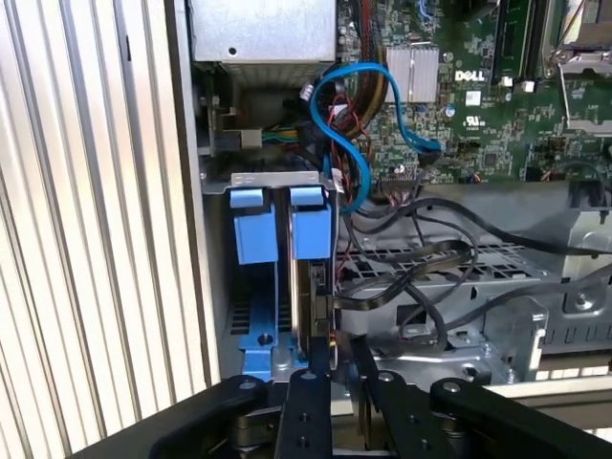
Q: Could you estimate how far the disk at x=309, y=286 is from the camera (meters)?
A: 0.216m
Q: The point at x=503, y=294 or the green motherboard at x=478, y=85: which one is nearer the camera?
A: the point at x=503, y=294
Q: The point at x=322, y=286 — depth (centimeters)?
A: 21.7cm
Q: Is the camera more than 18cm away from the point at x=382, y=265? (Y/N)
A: Y
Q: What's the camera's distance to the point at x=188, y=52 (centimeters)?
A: 16.2cm
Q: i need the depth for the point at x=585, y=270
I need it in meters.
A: 0.293m
